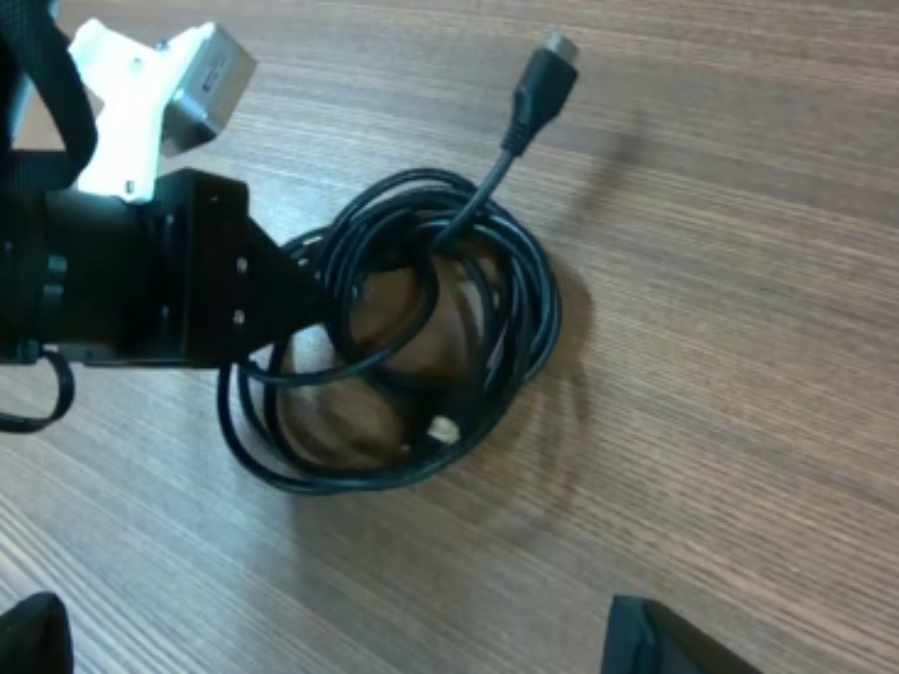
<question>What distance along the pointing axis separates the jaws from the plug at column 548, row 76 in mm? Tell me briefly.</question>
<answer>That'd be 257 millimetres.</answer>
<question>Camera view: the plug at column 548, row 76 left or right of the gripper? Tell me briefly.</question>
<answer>Right!</answer>
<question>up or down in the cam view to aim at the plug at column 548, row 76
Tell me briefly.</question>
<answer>Go up to aim at the plug at column 548, row 76.</answer>
